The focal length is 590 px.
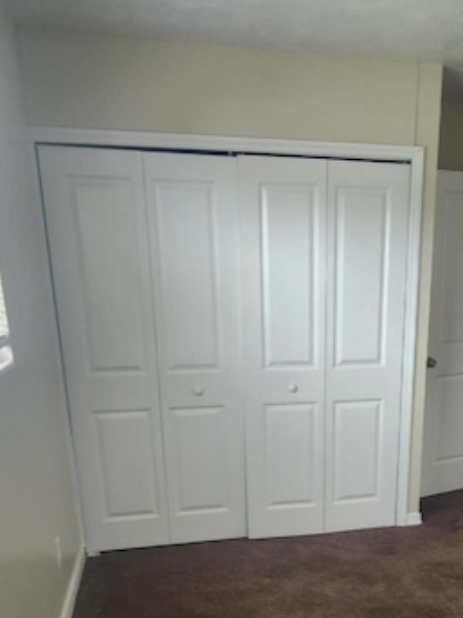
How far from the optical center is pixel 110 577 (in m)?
2.90

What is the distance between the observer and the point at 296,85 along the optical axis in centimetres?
322

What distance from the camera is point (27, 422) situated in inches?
93.2

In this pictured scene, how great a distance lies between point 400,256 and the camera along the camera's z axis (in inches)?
127

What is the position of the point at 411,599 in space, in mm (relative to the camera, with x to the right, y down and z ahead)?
(824, 1339, 2446)

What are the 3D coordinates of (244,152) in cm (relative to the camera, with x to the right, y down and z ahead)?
(9, -70, 322)

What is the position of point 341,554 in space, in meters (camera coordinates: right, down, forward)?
(0.58, 1.32, 2.97)

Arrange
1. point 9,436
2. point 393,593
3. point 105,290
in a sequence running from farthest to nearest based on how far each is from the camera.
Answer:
1. point 105,290
2. point 393,593
3. point 9,436

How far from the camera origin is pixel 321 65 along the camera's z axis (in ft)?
10.6

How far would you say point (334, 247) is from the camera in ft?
10.5

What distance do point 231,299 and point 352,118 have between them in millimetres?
1073

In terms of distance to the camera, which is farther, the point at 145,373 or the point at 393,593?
the point at 145,373

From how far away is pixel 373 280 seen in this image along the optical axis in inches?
127

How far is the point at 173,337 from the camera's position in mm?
3191

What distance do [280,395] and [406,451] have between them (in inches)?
32.2

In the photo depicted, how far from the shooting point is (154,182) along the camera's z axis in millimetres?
3183

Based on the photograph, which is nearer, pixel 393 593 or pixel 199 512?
pixel 393 593

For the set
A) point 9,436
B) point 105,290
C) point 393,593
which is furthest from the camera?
point 105,290

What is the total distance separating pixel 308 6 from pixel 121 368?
5.78ft

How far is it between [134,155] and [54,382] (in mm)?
1119

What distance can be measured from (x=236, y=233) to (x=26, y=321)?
1112 millimetres

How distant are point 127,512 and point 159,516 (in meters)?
0.17

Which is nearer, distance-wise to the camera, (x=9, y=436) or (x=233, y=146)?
(x=9, y=436)
